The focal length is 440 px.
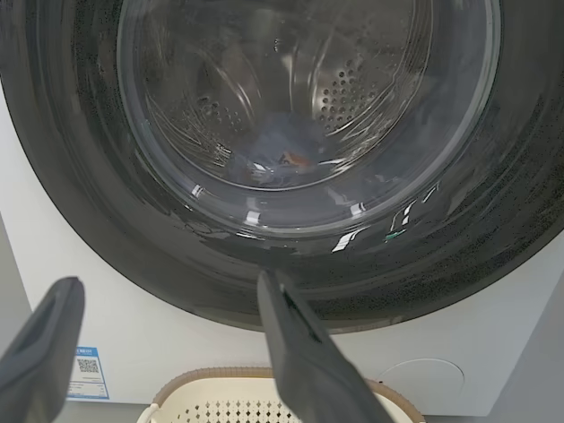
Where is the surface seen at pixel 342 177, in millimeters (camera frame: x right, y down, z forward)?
(54, -31, 428)

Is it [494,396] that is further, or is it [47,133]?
[494,396]

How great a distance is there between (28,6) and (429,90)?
32.1cm

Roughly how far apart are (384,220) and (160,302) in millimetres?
245

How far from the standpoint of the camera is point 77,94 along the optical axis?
33.4cm

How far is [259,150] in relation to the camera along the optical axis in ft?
1.36

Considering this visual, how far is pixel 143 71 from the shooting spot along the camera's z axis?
0.36 meters

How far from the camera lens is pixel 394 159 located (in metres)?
0.42

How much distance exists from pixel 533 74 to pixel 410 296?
0.20 metres

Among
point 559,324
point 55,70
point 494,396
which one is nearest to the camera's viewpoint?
point 55,70

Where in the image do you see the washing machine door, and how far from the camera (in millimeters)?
(58,118), 329 millimeters

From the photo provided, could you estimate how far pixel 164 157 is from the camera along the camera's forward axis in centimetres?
40.5

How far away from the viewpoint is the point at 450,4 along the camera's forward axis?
356 millimetres

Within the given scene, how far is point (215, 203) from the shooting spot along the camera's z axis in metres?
0.43

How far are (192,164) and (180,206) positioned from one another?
42 millimetres

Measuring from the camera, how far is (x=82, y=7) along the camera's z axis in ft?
1.00

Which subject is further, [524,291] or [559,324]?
[559,324]

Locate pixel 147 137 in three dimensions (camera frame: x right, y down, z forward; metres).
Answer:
(-0.124, -0.069, 0.391)
